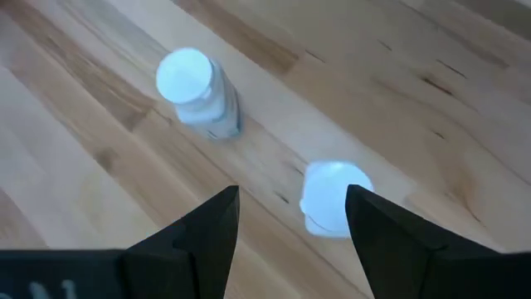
What planar nudge makes the fingers point straight at the white bottle at (x=336, y=199)? Report lengths in centimetres. Roughly is fine. Don't use digits.

three centimetres right; two centimetres down

tcp to the white bottle at (x=336, y=199) along the approach axis, how far
Report lengths in centimetres. Roughly is fine. Don't use digits.

three centimetres

